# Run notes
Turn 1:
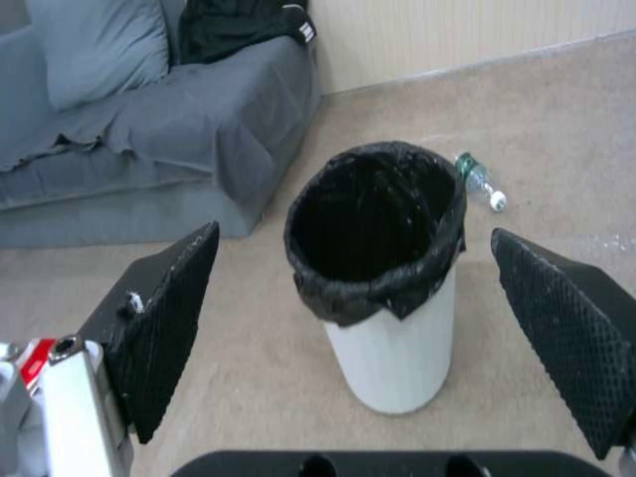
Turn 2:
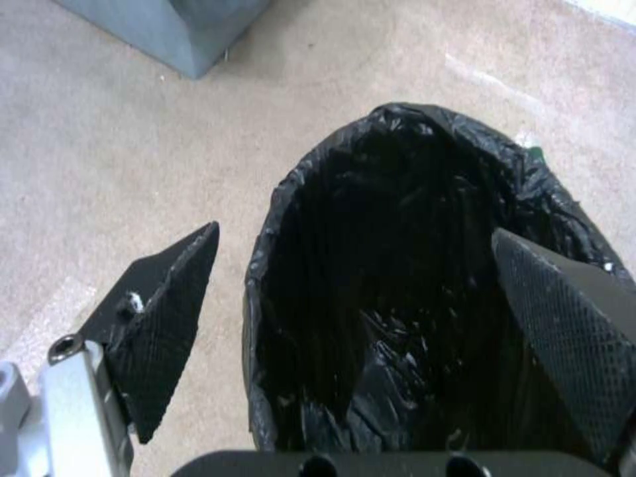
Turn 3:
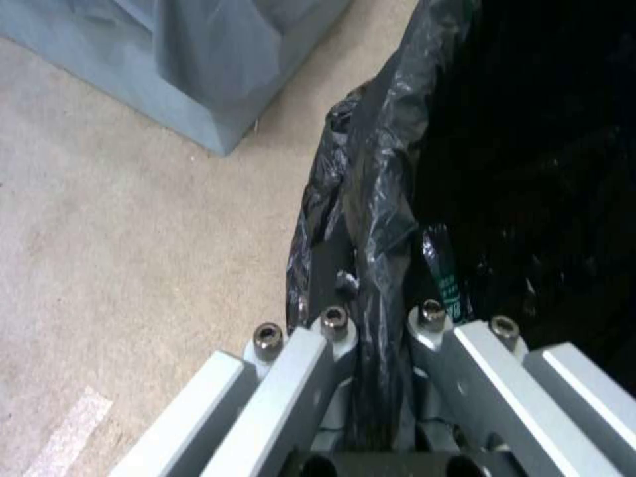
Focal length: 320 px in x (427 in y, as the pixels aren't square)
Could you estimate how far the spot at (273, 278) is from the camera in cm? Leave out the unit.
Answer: 48.8
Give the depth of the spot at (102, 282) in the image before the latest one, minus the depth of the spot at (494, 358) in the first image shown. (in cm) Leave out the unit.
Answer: -9.6
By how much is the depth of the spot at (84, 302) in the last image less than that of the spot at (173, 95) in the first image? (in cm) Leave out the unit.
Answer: 54.7
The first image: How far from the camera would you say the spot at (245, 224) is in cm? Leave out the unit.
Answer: 97.0
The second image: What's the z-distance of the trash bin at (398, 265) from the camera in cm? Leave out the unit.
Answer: 34.8
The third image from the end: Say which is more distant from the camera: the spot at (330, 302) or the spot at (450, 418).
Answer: spot at (450, 418)
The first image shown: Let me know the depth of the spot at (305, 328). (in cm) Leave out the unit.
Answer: 70.8
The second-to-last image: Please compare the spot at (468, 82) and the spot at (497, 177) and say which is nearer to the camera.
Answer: spot at (497, 177)
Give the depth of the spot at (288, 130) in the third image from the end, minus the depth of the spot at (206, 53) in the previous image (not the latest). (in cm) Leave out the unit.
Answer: 47.6
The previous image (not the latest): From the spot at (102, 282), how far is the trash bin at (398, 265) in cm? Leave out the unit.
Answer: 40.1
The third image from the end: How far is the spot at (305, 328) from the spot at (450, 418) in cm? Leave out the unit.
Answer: 31.4
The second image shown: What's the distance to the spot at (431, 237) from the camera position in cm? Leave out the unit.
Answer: 31.8
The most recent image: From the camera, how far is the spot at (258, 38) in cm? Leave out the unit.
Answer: 44.3
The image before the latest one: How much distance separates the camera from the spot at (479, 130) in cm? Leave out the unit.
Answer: 25.4
